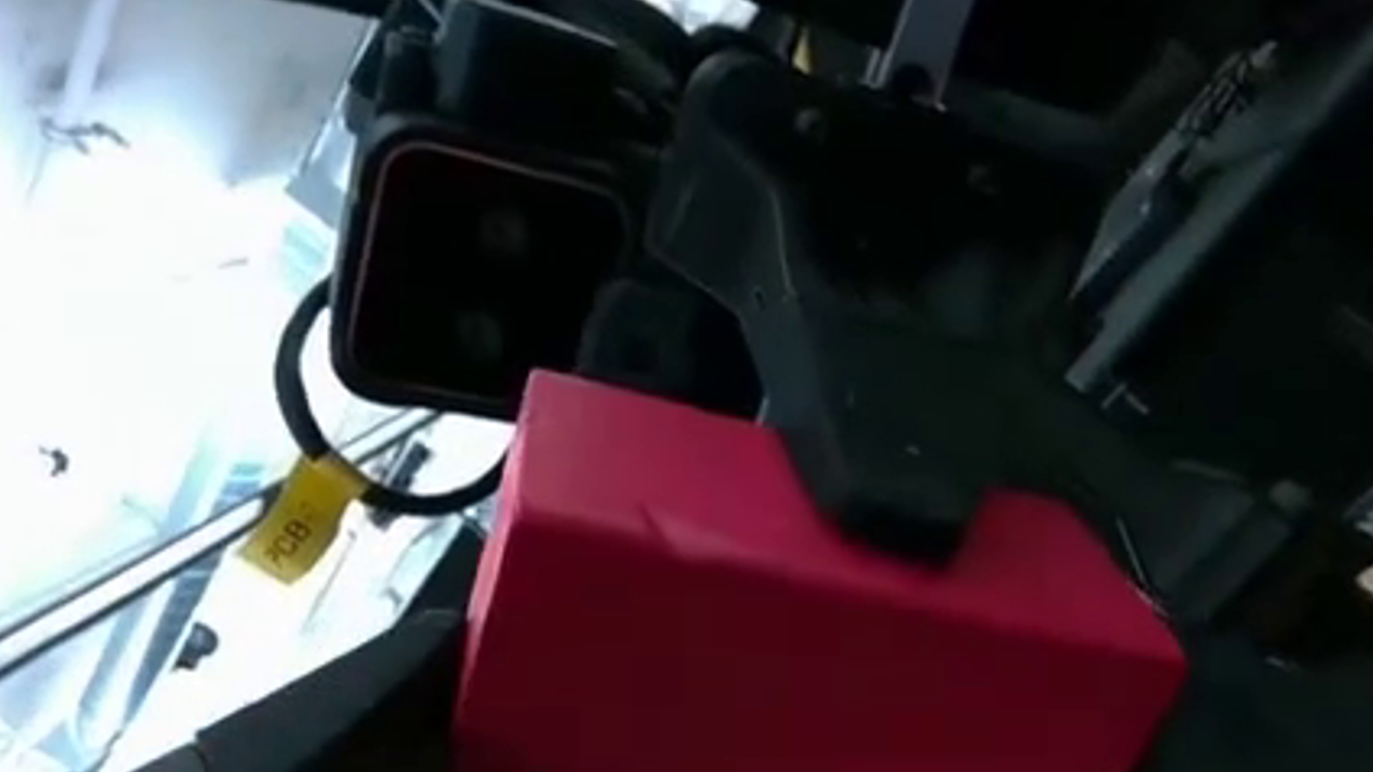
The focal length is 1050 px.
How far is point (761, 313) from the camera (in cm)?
12.8
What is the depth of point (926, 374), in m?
0.112
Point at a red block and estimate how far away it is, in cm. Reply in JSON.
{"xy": [754, 686], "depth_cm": 8.9}
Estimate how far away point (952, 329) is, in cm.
12.6
